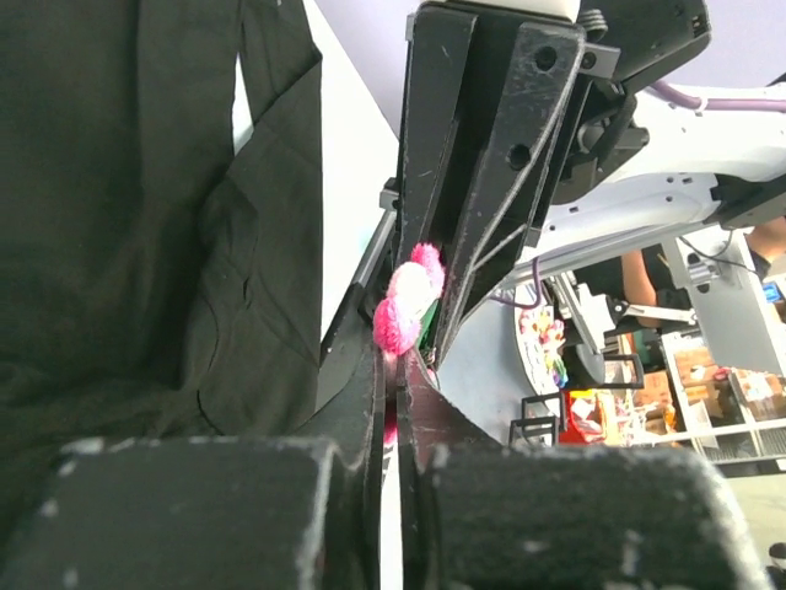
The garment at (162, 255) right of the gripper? Nope.
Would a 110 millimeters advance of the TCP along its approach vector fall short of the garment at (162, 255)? Yep.
